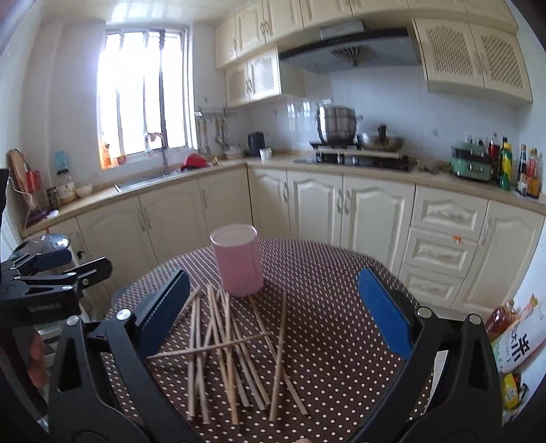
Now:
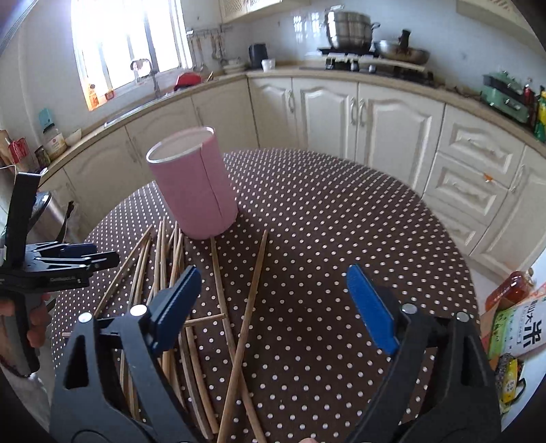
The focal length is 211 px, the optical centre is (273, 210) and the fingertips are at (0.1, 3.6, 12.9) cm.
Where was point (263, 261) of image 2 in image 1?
[286, 308]
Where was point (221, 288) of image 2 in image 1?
[261, 321]
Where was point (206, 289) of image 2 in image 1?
[250, 324]
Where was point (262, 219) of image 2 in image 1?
[281, 285]
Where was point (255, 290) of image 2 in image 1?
[284, 323]
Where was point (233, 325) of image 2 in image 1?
[272, 341]
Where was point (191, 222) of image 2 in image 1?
[236, 285]
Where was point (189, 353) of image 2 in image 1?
[245, 359]
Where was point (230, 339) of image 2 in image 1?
[272, 349]
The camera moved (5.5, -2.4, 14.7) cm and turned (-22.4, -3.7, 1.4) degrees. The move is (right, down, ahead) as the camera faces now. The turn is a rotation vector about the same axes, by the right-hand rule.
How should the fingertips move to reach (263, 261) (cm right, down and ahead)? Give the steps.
Same point in image 1: (286, 308)
Lens distortion: too large to triangulate
Depth ≈ 20.6 cm
Right of the camera ≈ -1.1 cm
Down from the camera ≈ 5.1 cm
From the fingertips = (right, down, depth) − fingertips = (-1.1, 5.1, 20.6) − (0.1, 3.6, 12.9) = (-1.2, 1.5, 7.7) cm
Between the fingers? no
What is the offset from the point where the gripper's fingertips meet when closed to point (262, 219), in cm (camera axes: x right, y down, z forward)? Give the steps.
Same point in image 1: (281, 285)
Lens distortion: small
Without the rotation = (281, 285) rotated by (22.4, 3.7, -1.4) degrees = (295, 199)
Shift in x = 295 − 262 = 33 px
Pixels from centre = 295 − 273 = 22 px
Depth = (focal length × move right − pixels from centre × move ahead) ÷ shift = (211 × 5.5 − 22 × 14.7) ÷ 33 = (1160.5 − 323.4) ÷ 33 = 837.1 ÷ 33 = 25.4 cm
Right of the camera = (x − centre x) × depth ÷ focal length = (262 − 273) × 25.4 ÷ 211 = -1.3 cm
Down from the camera = (y − centre y) × depth ÷ focal length = (219 − 210) × 25.4 ÷ 211 = 1.1 cm
From the fingertips = (right, down, depth) − fingertips = (-1.3, 1.1, 25.4) − (0.1, 3.6, 12.9) = (-1.4, -2.5, 12.5) cm
Between the fingers? no
